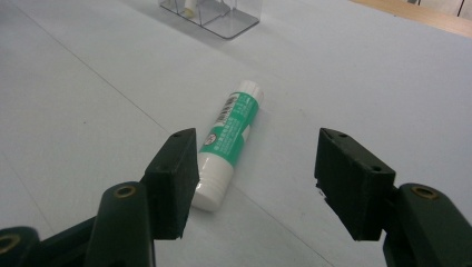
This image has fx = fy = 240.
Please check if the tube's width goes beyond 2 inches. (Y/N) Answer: N.
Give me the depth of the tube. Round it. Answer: 6 inches.
